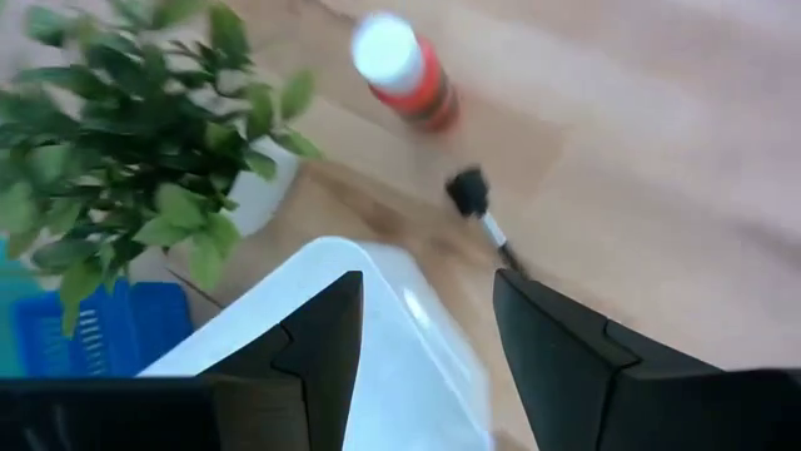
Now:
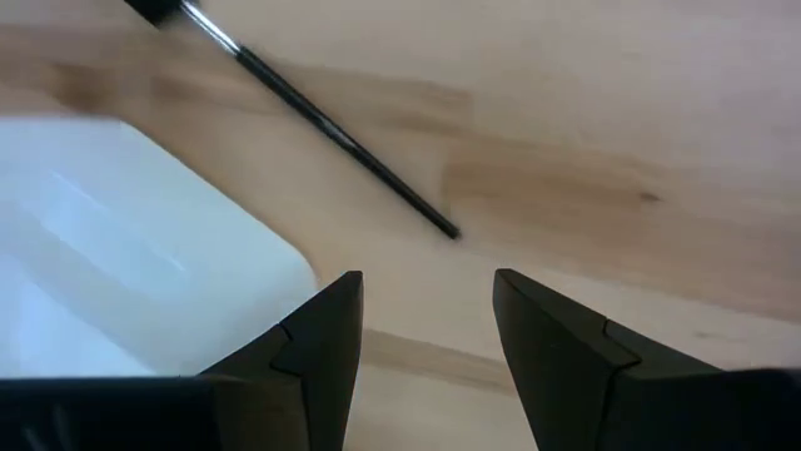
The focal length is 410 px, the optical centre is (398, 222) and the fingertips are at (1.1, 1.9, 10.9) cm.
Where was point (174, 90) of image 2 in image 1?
[446, 246]
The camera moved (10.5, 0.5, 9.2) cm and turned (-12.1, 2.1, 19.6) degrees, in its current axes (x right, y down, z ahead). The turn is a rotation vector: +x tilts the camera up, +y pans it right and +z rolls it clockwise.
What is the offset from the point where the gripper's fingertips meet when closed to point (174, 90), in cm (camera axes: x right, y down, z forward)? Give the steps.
In image 1: (446, 246)
Lens distortion: small
Corrected for the turn = (446, 246) rotated by (12.1, -2.1, -19.6) degrees = (422, 145)
Parallax in x = 422 - 174 = 248 px
Pixels from centre = 422 - 398 = 24 px
Depth = (focal length · move right - pixels from centre · move ahead) / parallax = (410 · 10.5 - 24 · 9.2) / 248 = (4305 - 220.8) / 248 = 4084.2 / 248 = 16.5 cm
Right of the camera = (x - centre x) · depth / focal length = (174 - 398) · 16.5 / 410 = -9.0 cm
Down from the camera = (y - centre y) · depth / focal length = (90 - 222) · 16.5 / 410 = -5.3 cm
Offset = (right, down, depth) - fingertips = (-9.0, -5.3, 16.5) - (1.1, 1.9, 10.9) = (-10.1, -7.2, 5.6) cm
If I closed now, would that point be between the fingertips? no
